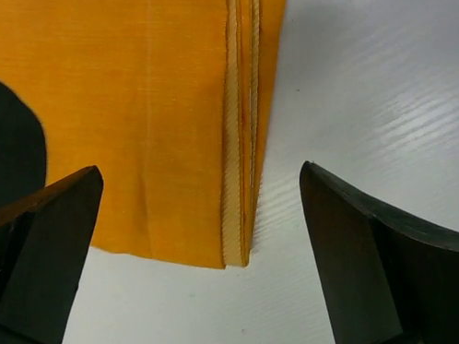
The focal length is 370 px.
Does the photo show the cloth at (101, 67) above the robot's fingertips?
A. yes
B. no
A
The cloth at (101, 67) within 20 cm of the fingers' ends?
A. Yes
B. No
A
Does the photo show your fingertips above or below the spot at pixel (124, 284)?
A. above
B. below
A
